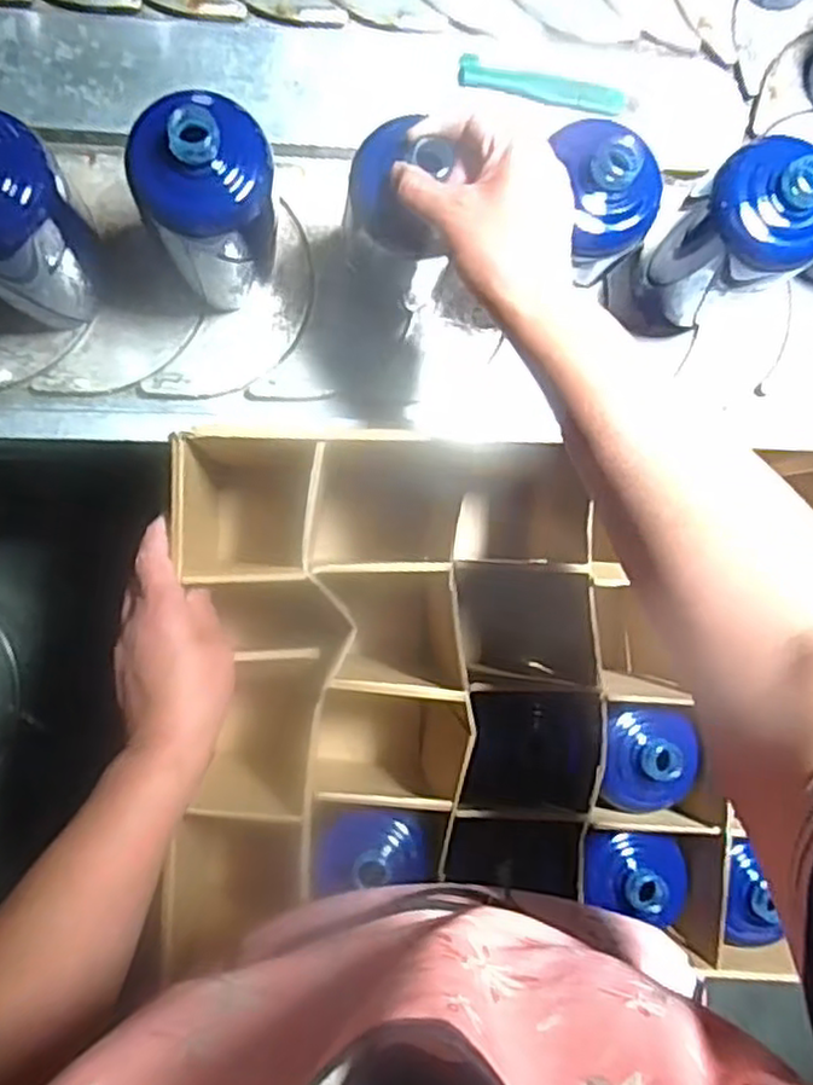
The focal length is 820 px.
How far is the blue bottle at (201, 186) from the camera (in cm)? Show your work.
Endpoints: (213, 92), (213, 309)
Real size ≈ 13.7 cm
Apparent size = 309 - 92 = 217 px
Depth = focal length × real size / apparent size = 820 × 13.7 / 217 = 51.8 cm
